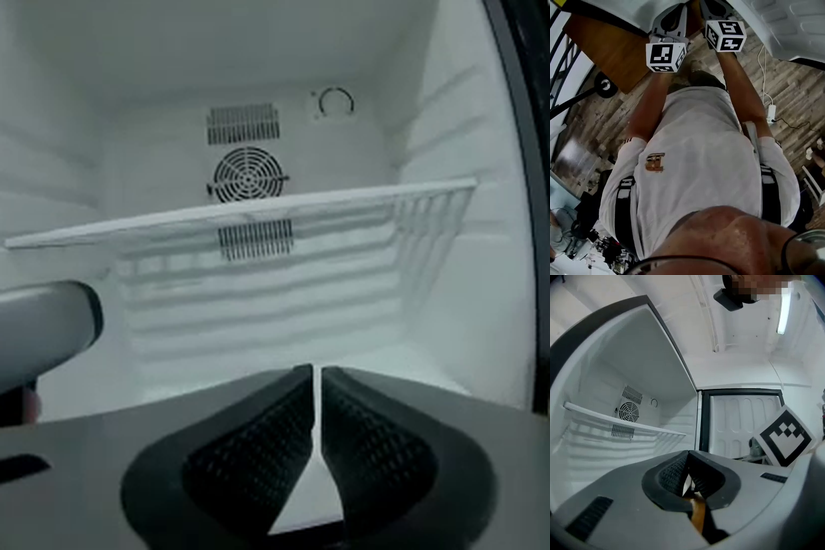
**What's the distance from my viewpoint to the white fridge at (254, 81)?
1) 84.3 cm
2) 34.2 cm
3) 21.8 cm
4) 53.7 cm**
2) 34.2 cm

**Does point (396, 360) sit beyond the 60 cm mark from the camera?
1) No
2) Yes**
1) No

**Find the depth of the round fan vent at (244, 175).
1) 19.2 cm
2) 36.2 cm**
2) 36.2 cm

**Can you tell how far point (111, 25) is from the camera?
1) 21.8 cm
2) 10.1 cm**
1) 21.8 cm

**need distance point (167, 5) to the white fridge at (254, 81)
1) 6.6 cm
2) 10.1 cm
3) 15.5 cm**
3) 15.5 cm

